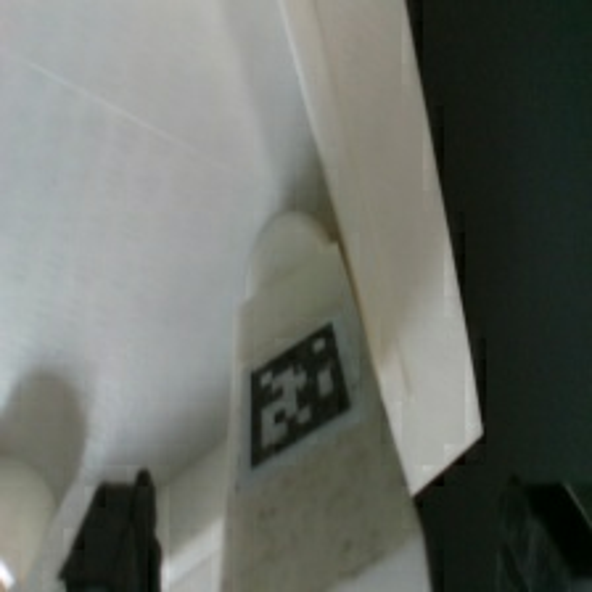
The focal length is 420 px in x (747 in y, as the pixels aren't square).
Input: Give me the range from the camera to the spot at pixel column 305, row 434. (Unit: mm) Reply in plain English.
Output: Maybe 78 millimetres.
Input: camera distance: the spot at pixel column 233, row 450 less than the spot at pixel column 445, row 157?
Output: Yes.
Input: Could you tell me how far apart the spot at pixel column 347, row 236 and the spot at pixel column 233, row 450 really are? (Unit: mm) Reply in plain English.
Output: Straight line: 50 millimetres.
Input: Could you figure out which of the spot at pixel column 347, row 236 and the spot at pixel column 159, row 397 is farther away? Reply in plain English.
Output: It would be the spot at pixel column 159, row 397.
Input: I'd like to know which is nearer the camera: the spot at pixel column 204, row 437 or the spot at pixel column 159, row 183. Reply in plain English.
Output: It looks like the spot at pixel column 159, row 183 is nearer.
